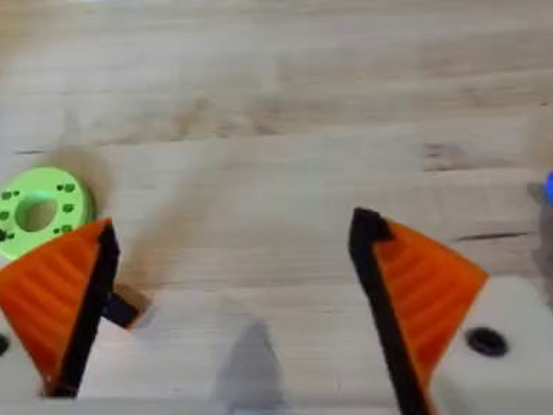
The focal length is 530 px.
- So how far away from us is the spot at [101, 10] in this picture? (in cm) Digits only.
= 54.6
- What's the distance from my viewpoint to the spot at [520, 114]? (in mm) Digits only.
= 468
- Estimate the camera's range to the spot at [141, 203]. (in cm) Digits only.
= 45.2
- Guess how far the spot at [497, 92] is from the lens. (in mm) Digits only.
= 478
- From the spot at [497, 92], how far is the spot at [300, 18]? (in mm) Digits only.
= 195
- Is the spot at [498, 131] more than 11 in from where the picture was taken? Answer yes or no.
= yes
